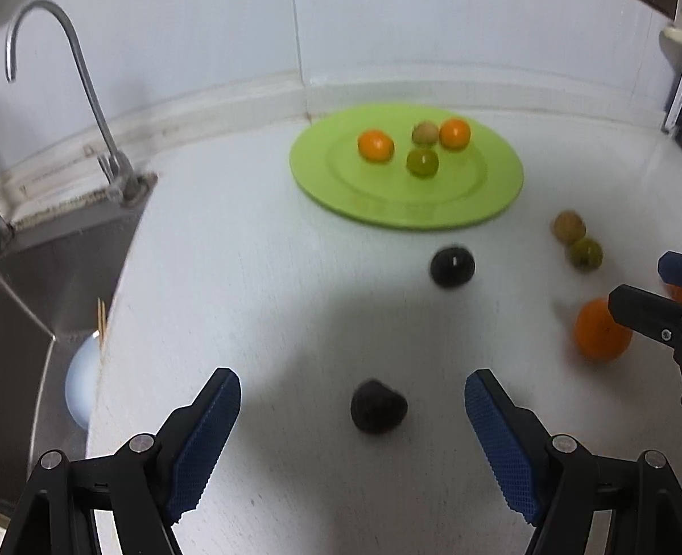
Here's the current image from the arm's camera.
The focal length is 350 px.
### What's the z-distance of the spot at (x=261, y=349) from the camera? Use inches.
The spot at (x=261, y=349) sits about 8.1 inches away.

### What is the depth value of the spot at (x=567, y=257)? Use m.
The camera is 0.239 meters from the spot at (x=567, y=257).

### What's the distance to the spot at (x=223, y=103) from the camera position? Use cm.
37.3 centimeters from the camera.

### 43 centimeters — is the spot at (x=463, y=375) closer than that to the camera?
Yes

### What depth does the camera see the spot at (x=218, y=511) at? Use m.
Roughly 0.143 meters.

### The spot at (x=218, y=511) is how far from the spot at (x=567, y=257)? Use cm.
About 29.7 centimeters apart.

